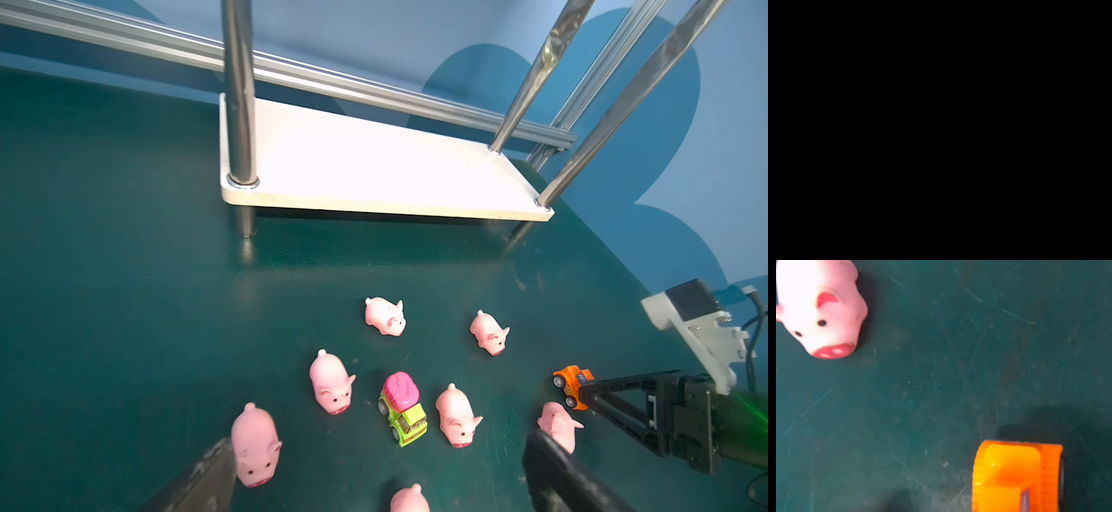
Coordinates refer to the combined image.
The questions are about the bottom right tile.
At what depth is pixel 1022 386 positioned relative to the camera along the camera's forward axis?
11.9cm

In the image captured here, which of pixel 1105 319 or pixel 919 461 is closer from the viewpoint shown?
pixel 1105 319

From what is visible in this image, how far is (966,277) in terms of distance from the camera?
0.136 metres

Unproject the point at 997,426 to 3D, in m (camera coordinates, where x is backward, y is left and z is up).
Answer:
(-0.122, -0.022, -0.015)

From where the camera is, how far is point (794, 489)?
0.160 meters

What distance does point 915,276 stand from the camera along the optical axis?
0.484 ft

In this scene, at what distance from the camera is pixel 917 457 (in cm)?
13.6

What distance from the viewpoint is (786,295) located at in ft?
0.463

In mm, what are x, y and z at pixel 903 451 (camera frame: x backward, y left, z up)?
(-139, 15, -25)

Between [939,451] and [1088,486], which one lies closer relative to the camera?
[1088,486]

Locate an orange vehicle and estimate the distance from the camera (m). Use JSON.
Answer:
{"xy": [1013, 501], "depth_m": 0.085}

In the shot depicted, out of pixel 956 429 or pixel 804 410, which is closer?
pixel 956 429

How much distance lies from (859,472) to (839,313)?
6.3cm

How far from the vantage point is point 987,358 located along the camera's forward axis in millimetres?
127

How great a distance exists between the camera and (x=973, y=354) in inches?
5.14

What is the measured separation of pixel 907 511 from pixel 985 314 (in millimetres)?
82

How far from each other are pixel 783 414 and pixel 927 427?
0.074 m

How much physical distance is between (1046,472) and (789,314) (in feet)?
0.376
